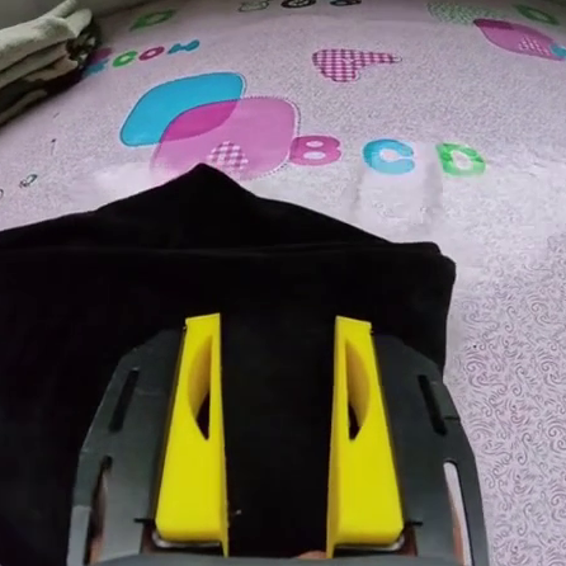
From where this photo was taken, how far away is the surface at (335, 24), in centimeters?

Approx. 42.8cm.

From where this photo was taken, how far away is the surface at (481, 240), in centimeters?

Approx. 22.9cm.

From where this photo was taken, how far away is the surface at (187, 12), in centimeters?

Approx. 54.4cm.

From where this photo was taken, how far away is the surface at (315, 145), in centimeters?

Approx. 29.4cm.

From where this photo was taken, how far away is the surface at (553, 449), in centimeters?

Approx. 15.5cm.

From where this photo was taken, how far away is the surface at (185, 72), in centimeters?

Approx. 40.1cm.

